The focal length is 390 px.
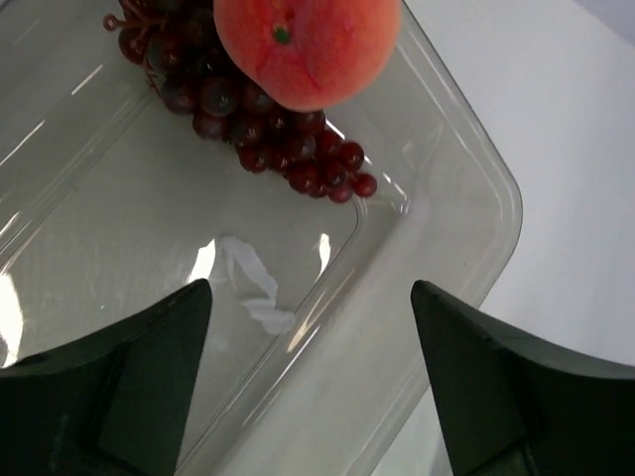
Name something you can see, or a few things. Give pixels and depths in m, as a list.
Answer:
- grapes [288,149]: 0.238 m
- peach [306,45]: 0.156 m

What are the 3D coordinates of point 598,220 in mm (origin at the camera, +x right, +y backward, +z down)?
(359, -491, -27)

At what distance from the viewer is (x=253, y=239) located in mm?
282

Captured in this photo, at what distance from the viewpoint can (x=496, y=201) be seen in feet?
0.910

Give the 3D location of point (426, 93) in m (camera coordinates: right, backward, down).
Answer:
(0.066, -0.236, -0.091)

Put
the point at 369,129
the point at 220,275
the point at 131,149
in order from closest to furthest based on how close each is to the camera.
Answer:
the point at 131,149, the point at 220,275, the point at 369,129

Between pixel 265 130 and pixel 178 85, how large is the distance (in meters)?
0.053

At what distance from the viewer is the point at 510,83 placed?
0.377m

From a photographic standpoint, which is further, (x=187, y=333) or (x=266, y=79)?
(x=266, y=79)

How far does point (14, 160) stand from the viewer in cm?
20.9

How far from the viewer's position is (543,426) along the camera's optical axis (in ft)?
0.212

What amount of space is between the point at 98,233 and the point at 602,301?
2.010ft

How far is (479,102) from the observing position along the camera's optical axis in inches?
14.27

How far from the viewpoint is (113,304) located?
0.810 ft

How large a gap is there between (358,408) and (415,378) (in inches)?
1.97

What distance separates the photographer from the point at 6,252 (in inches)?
8.51

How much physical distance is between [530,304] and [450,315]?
0.410 meters

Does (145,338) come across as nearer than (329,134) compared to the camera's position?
Yes
